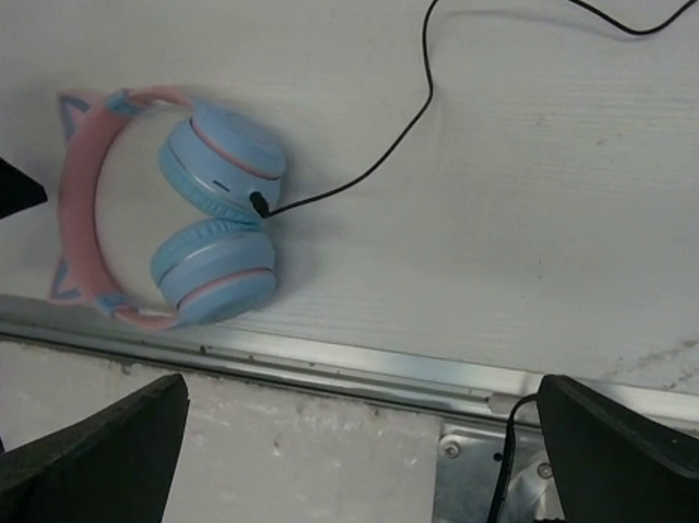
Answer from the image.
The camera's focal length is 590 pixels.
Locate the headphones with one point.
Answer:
x=218, y=268
